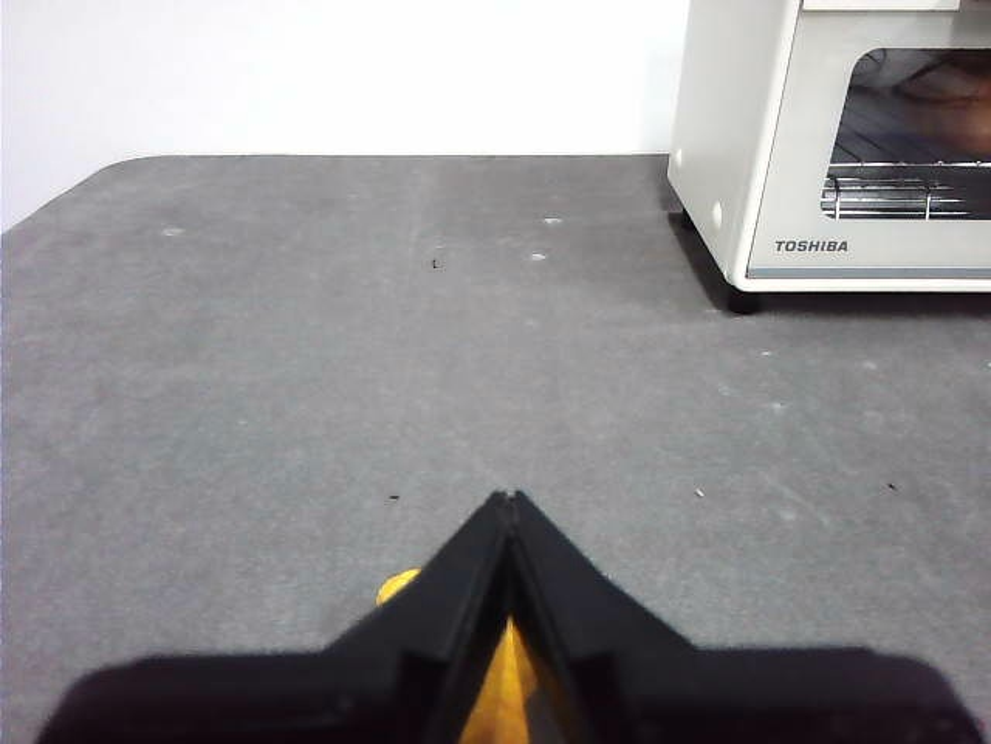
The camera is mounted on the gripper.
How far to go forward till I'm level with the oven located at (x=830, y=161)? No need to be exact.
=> Around 28 cm.
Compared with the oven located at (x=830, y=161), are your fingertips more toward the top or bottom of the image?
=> Bottom.
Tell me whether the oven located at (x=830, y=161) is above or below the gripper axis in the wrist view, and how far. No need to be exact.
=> Up by 5 cm.
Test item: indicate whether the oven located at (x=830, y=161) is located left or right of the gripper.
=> Right.
